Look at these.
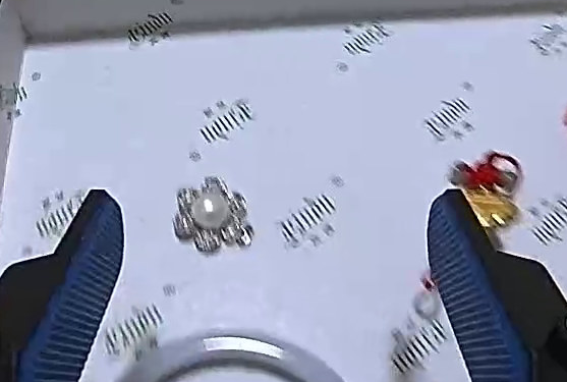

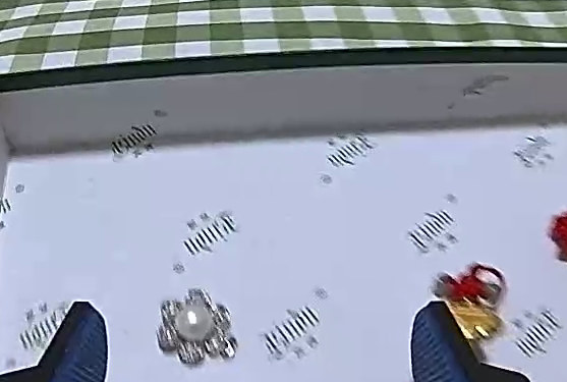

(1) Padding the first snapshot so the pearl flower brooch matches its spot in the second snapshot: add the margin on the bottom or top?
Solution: top
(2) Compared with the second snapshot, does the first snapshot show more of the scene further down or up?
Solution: down
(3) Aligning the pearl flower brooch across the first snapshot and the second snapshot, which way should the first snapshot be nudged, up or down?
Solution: down
